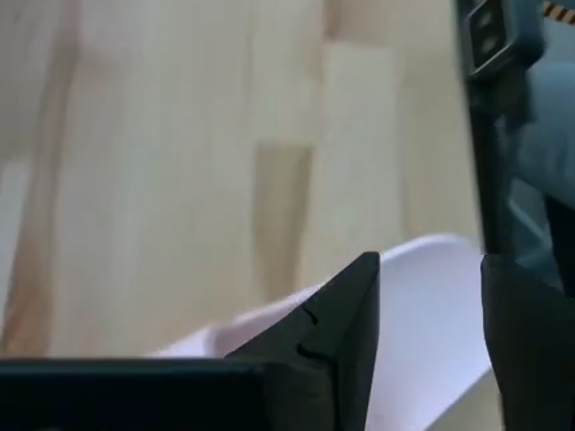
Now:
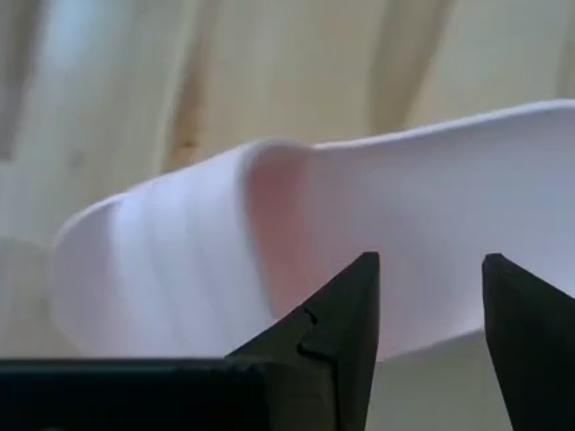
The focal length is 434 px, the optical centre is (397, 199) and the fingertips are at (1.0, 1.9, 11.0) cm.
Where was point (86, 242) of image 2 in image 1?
out of view
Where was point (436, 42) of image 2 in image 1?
[306, 209]
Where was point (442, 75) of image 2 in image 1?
[316, 237]
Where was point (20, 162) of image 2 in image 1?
out of view
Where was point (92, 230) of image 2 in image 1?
out of view
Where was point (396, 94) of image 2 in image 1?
[280, 260]
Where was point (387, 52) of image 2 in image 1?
[264, 223]
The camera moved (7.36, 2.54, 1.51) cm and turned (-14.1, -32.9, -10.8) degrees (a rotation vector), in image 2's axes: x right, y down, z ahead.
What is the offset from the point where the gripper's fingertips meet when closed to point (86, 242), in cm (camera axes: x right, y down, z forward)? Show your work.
Same point in image 1: out of view, so can't triangulate
Depth by eye: about 18.4 cm
Right of the camera: about -13.4 cm
Down from the camera: about 1.8 cm
From the fingertips = (right, down, depth) - fingertips = (-13.4, 1.8, 18.4) - (1.0, 1.9, 11.0) = (-14.4, -0.1, 7.4) cm
Between the fingers? no
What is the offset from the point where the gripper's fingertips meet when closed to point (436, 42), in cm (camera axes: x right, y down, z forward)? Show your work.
Same point in image 1: (306, 209)
Lens distortion: small
Without the rotation = (306, 209) rotated by (14.1, 32.9, 10.8) degrees = (576, 102)
Disparity in x = 576 - 436 = 140 px
Pixels from centre = 576 - 397 = 179 px
Depth = (focal length * move right - pixels from centre * move ahead) / disparity = (434 * 7.36 - 179 * 1.51) / 140 = (3194.24 - 270.29) / 140 = 2923.95 / 140 = 20.9 cm
Right of the camera = (x - centre x) * depth / focal length = (436 - 397) * 20.9 / 434 = 1.9 cm
Down from the camera = (y - centre y) * depth / focal length = (42 - 199) * 20.9 / 434 = -7.6 cm
From the fingertips = (right, down, depth) - fingertips = (1.9, -7.6, 20.9) - (1.0, 1.9, 11.0) = (0.9, -9.5, 9.9) cm
Between the fingers? no
